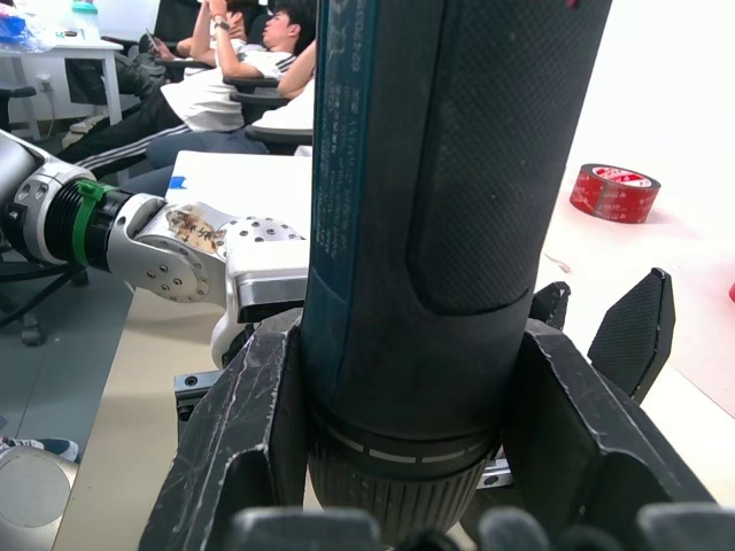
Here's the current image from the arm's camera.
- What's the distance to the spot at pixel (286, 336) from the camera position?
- roughly 77 mm
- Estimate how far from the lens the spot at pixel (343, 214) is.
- roughly 61 mm
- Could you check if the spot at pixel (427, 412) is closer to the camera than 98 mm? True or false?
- true
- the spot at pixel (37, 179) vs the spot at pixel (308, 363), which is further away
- the spot at pixel (37, 179)
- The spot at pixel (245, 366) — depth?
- roughly 69 mm
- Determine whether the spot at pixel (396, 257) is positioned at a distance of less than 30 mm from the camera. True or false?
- false
